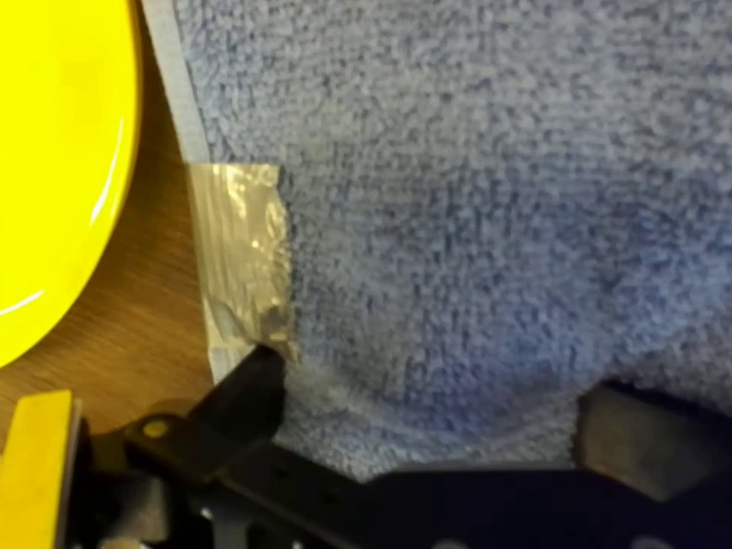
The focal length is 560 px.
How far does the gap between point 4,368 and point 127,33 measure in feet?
0.409

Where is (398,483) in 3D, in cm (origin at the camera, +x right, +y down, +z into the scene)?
(0.5, 3.1, 8.5)

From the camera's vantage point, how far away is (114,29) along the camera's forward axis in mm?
142

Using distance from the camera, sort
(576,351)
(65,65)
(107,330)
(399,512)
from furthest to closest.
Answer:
1. (107,330)
2. (65,65)
3. (576,351)
4. (399,512)

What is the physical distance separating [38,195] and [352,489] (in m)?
0.139

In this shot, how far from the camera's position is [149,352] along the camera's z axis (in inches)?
6.78

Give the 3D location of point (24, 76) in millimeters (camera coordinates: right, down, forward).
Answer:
(-99, -58, 156)

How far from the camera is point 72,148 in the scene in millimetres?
158

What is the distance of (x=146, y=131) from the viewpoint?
0.508 feet

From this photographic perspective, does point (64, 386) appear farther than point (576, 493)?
Yes

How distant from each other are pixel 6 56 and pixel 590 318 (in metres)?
0.173

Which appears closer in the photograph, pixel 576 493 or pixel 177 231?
pixel 576 493

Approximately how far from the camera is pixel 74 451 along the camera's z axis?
0.093 m

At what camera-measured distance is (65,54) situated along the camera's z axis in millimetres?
151

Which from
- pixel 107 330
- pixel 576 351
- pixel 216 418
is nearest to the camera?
pixel 216 418

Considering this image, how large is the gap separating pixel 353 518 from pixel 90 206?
0.408 ft

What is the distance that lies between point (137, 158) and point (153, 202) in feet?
0.043

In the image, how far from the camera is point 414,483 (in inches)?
3.43

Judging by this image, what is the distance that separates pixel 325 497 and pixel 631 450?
2.89 inches

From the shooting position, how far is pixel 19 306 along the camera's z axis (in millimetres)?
174

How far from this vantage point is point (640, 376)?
13.2 centimetres

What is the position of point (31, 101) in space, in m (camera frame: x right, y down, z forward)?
(-0.098, -0.051, 0.157)
